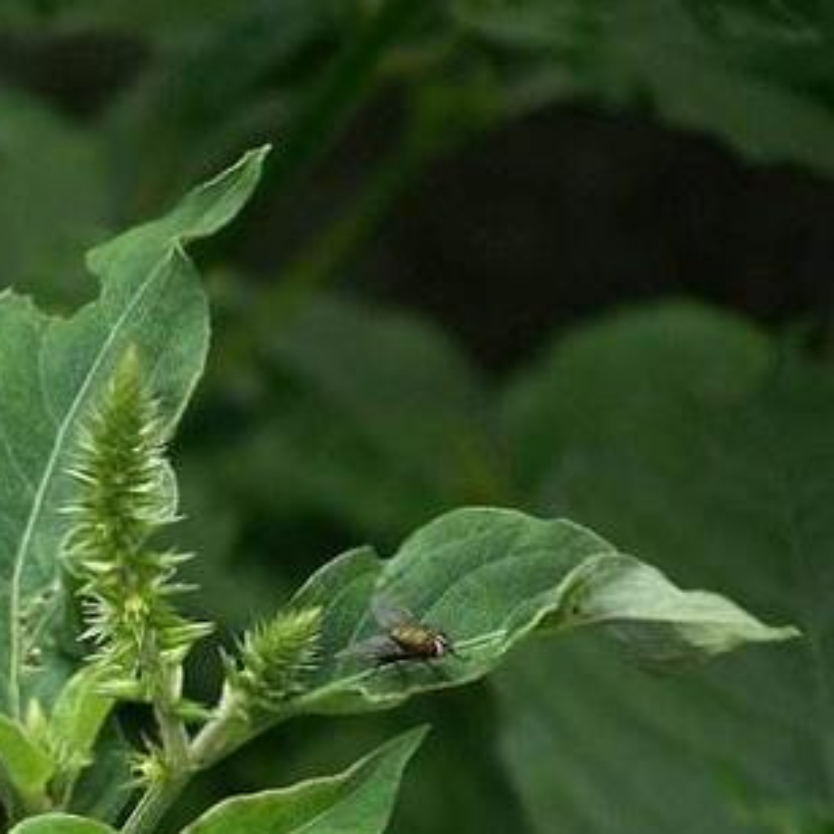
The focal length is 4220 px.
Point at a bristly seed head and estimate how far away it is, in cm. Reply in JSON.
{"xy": [129, 533], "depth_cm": 29.0}
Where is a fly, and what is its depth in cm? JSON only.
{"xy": [403, 637], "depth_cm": 29.8}
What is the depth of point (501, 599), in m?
0.297
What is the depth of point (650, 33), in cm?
43.3
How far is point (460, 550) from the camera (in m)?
0.300
